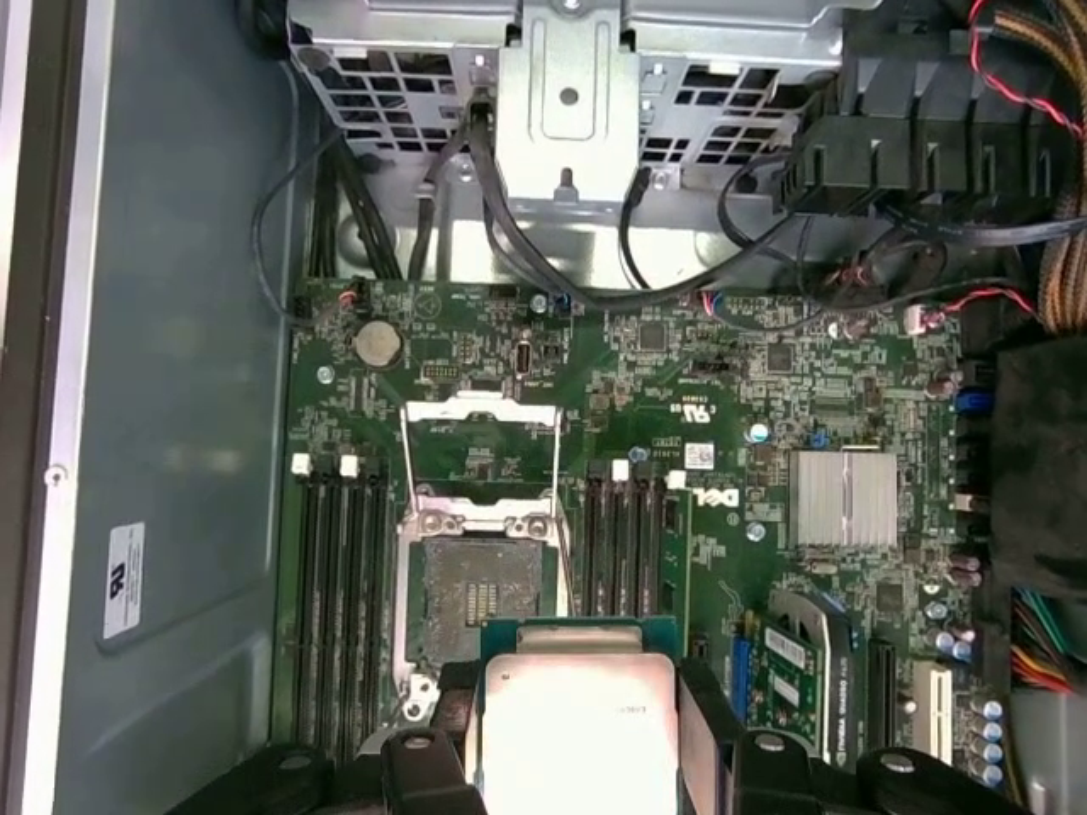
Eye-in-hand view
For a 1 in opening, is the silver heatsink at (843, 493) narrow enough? No
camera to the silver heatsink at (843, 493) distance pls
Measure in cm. 29.2 cm
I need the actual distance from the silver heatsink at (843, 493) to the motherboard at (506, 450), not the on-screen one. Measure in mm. 148 mm
